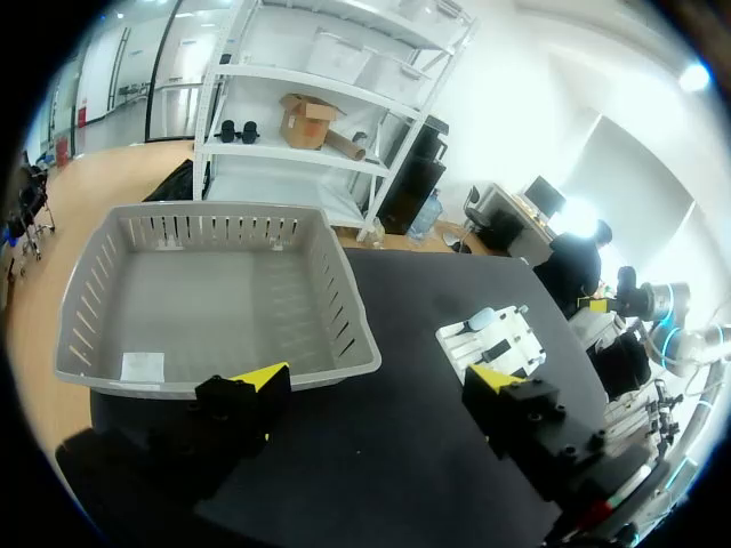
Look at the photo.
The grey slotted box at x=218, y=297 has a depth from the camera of 256mm.
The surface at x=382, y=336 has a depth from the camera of 318mm.
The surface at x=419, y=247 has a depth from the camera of 1980mm.
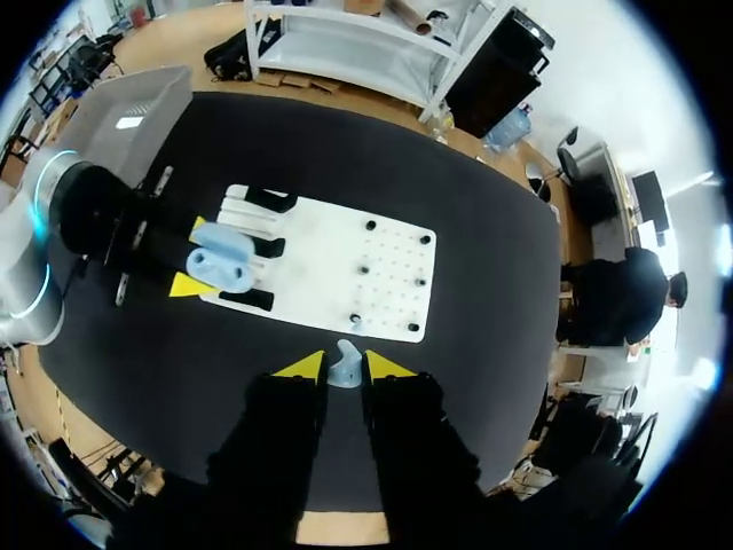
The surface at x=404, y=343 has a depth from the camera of 308mm.
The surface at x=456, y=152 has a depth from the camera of 381mm.
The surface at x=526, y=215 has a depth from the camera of 402mm.
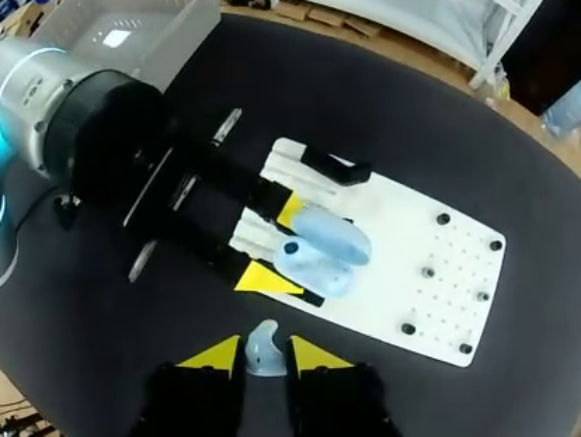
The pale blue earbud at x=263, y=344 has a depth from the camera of 98mm.
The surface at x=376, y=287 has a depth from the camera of 280mm.
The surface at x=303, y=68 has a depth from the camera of 344mm.
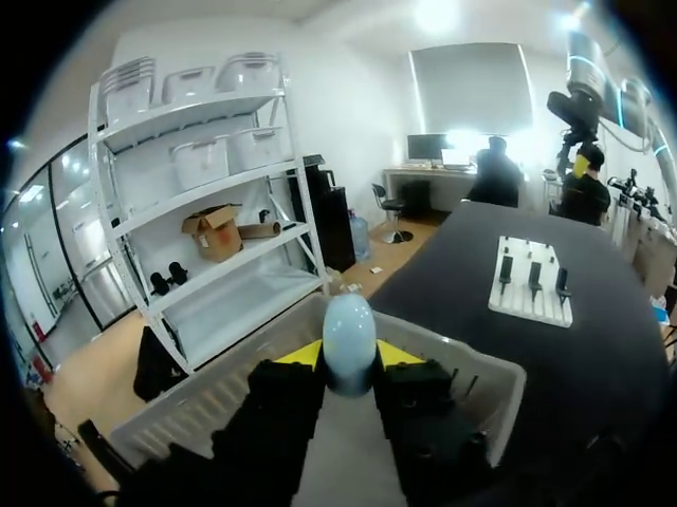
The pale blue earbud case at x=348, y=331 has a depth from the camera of 101mm.
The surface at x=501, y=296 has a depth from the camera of 292mm.
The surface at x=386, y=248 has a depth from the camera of 2184mm.
